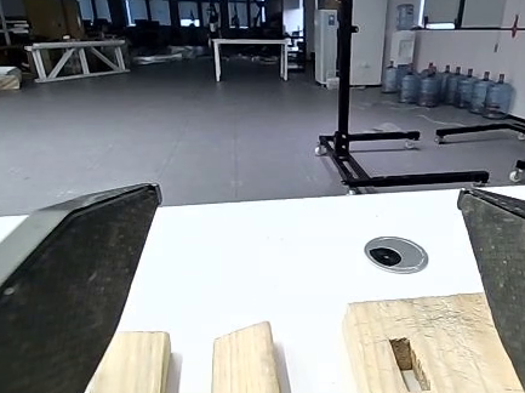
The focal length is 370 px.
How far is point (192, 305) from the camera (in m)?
0.286
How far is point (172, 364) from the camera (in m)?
0.236
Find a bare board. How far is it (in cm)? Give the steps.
Location: (246, 385)
Edge pixels: (212, 376), (277, 376)
Apparent size = 277 − 212 = 65 px
Physical size ≈ 3.6 cm
Distance from the camera = focal length × physical size ÷ apparent size = 370 × 3.6 ÷ 65 = 20.5 cm
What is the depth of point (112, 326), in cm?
7.3
